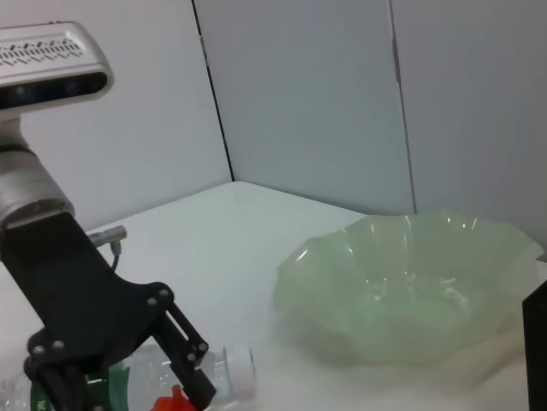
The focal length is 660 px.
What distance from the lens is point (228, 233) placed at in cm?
84.0

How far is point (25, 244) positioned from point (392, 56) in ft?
1.48

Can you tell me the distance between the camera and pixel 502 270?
0.55 meters

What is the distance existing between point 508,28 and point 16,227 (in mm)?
433

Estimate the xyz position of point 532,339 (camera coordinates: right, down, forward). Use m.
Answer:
(0.136, 0.071, 0.342)

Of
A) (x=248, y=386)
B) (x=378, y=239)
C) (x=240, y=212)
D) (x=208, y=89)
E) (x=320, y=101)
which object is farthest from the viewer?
(x=208, y=89)

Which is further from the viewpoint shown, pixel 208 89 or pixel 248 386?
pixel 208 89

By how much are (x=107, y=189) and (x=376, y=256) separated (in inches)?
19.41

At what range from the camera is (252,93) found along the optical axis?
94.6 centimetres

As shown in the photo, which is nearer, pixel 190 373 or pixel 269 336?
pixel 190 373

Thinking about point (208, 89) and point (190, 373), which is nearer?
point (190, 373)

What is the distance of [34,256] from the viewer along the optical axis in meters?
0.38

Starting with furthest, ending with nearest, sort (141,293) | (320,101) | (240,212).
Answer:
(240,212)
(320,101)
(141,293)

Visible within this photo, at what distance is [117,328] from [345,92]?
493 mm

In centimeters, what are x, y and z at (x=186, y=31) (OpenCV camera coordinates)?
(-12.7, -25.7, 98.9)

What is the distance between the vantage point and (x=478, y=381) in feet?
1.51

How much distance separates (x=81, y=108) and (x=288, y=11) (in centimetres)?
32.1

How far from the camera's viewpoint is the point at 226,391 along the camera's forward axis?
0.48 metres

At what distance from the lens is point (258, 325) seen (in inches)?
23.68

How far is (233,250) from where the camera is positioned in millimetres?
784

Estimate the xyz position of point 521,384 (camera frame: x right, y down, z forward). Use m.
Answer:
(0.171, 0.124, 0.449)

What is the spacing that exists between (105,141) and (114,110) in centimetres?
4.5

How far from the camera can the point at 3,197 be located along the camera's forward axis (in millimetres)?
384
